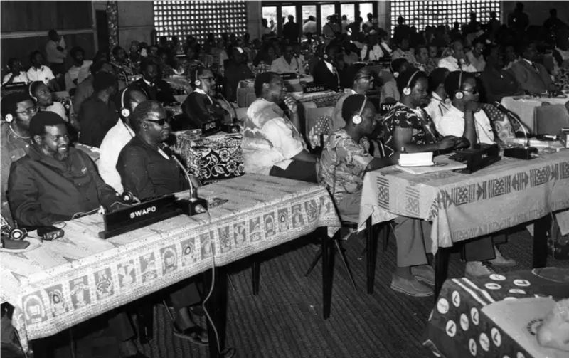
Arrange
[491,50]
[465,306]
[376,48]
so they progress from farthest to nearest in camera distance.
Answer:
[376,48]
[491,50]
[465,306]

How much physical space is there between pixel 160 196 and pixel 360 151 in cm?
139

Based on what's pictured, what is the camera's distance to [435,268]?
11.4ft

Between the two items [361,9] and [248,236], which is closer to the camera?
[248,236]

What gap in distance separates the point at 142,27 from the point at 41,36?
2.93 metres

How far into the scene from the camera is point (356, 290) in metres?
4.02

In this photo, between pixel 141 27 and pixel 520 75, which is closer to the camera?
pixel 520 75

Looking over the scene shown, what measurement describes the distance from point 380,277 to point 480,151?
42.1 inches

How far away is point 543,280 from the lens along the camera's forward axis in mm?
2402

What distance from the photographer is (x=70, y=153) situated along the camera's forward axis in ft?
10.9

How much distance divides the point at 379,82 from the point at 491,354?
6742mm

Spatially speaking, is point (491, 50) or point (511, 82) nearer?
point (511, 82)

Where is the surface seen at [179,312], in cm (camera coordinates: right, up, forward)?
(-54, -68, 351)

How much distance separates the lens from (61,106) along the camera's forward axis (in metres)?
6.36

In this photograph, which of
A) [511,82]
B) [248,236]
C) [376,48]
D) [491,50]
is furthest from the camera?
[376,48]

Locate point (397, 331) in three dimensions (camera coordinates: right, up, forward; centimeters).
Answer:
(58, -78, 349)

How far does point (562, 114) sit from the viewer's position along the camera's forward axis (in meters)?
6.14

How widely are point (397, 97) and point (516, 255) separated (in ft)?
10.4

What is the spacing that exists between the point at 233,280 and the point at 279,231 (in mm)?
1157

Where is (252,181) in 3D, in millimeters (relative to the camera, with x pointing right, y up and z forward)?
(-166, -15, 3514)

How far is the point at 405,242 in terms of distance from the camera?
12.8 feet

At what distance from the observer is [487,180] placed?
3508 millimetres

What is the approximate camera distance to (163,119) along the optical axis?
3.40m
